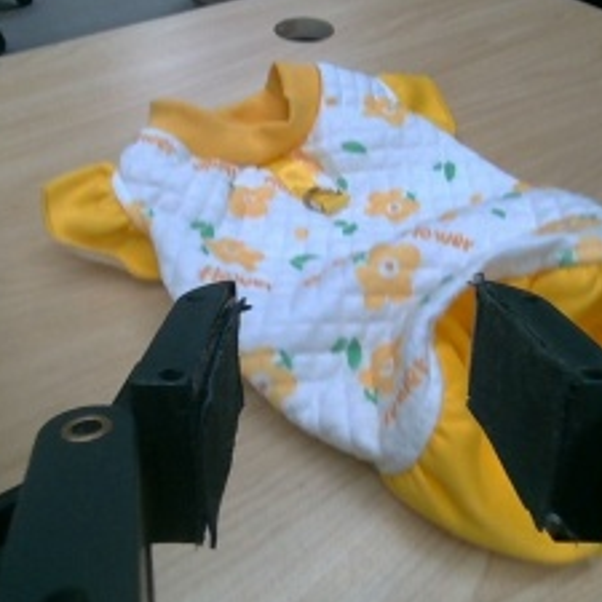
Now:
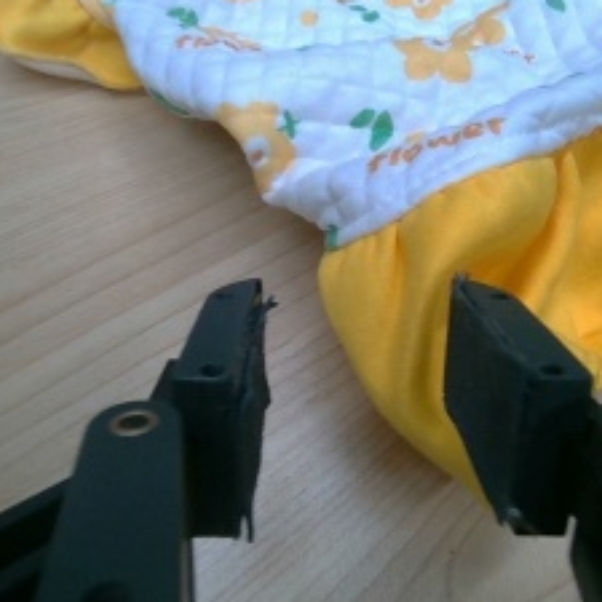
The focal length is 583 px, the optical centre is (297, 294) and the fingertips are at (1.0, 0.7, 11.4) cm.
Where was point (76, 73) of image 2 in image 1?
[112, 262]
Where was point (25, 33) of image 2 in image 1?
[74, 226]
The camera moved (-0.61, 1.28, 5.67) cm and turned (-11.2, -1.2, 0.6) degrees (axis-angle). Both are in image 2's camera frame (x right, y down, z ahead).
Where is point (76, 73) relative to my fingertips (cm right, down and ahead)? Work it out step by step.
Same point in image 1: (112, 262)
Lens distortion: small
Corrected for the turn = (112, 262) rotated by (11.2, 1.2, -0.6) degrees = (119, 147)
Shift in y = 147 - 73 = 74 px
Pixels from centre = 147 - 294 = -147 px
Depth = (focal length · move down - pixels from centre · move ahead) / shift = (583 · 1.28 - (-147) · 5.67) / 74 = (746.24 - (-833.49)) / 74 = 1579.73 / 74 = 21.3 cm
Right of the camera = (x - centre x) · depth / focal length = (76 - 297) · 21.3 / 583 = -8.1 cm
Down from the camera = (y - centre y) · depth / focal length = (73 - 294) · 21.3 / 583 = -8.1 cm
Offset = (right, down, depth) - fingertips = (-8.1, -8.1, 21.3) - (1.0, 0.7, 11.4) = (-9.1, -8.8, 9.9) cm
Between the fingers? no
